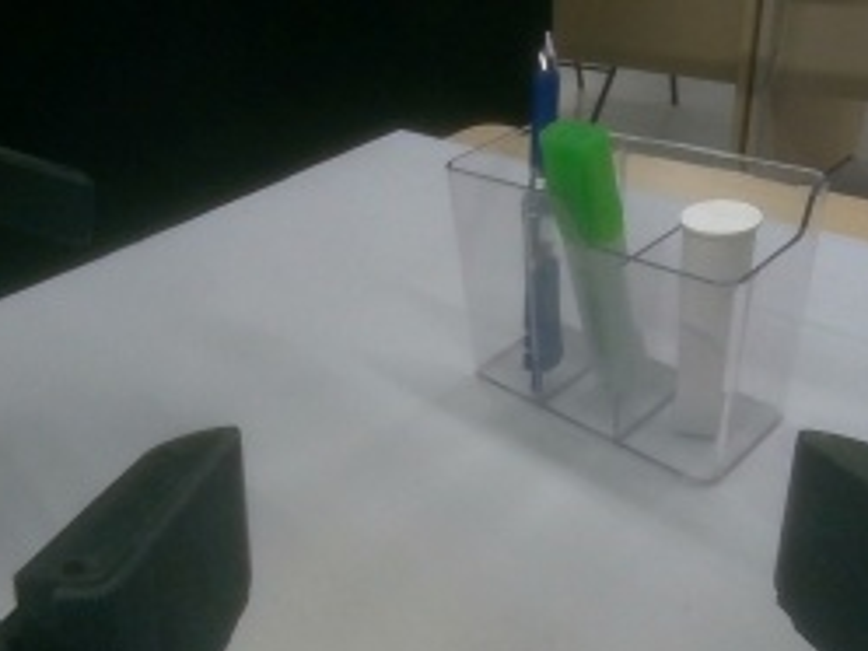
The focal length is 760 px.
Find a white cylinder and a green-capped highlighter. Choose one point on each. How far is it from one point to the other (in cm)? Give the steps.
White cylinder: pixel (719, 222), depth ≈ 25.3 cm
Green-capped highlighter: pixel (575, 141), depth ≈ 25.2 cm
Gap across the image ≈ 5.5 cm
Depth gap = 25.3 - 25.2 = 0.1 cm
Distance = sqrt(gap across the image^2 + depth gap^2) = sqrt(5.5^2 + 0.1^2) = 5.5 cm
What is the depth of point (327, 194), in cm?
55.3
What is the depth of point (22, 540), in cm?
30.5
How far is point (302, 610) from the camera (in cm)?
26.2
